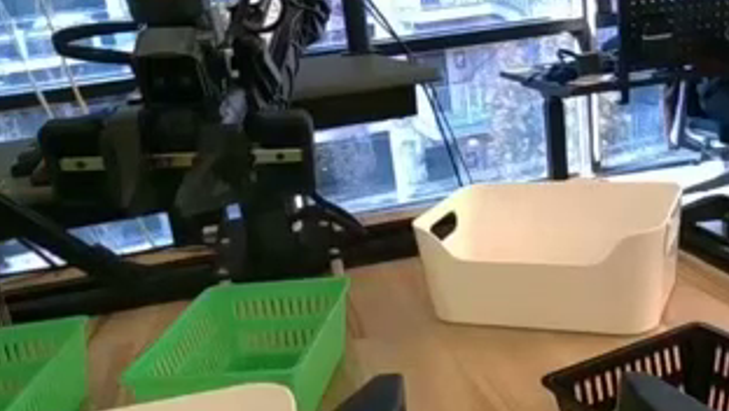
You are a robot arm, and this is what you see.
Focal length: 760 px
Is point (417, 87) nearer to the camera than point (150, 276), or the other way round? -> point (150, 276)
